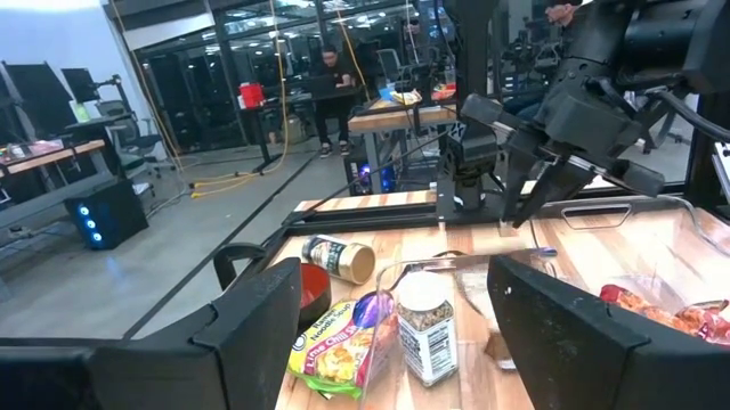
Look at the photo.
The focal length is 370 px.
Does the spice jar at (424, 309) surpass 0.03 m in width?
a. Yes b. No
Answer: a.
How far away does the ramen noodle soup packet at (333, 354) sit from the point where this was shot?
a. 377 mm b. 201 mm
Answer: a.
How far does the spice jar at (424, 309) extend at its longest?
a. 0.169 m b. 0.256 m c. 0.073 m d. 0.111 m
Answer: d.
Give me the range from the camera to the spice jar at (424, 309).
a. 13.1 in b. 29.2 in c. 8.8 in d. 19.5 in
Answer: a.
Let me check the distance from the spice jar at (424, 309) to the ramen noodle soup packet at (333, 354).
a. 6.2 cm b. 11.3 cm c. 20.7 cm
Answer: b.
